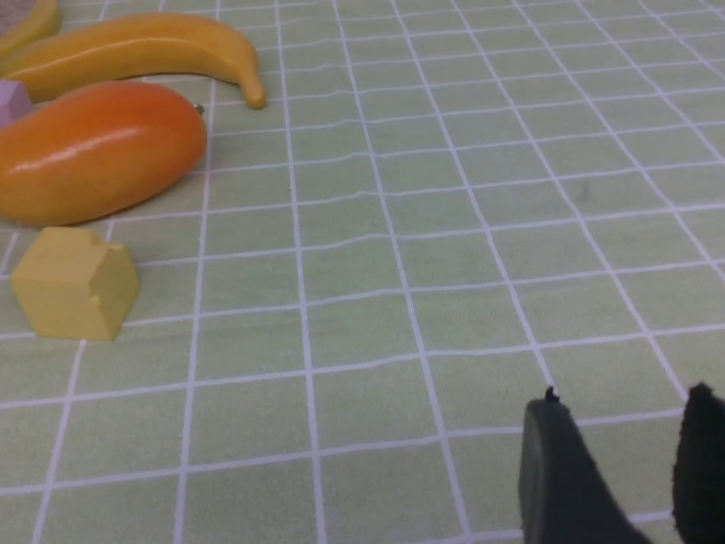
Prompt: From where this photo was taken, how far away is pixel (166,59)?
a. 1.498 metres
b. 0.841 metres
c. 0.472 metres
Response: c

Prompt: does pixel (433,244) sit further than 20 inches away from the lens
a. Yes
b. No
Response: b

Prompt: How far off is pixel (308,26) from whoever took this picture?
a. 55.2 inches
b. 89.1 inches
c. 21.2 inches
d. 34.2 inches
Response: c

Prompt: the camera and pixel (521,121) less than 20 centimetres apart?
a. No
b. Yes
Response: a

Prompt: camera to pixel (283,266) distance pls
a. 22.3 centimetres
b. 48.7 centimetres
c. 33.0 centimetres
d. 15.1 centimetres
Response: c

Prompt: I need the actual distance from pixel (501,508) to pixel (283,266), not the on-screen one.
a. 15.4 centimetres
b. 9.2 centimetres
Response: a

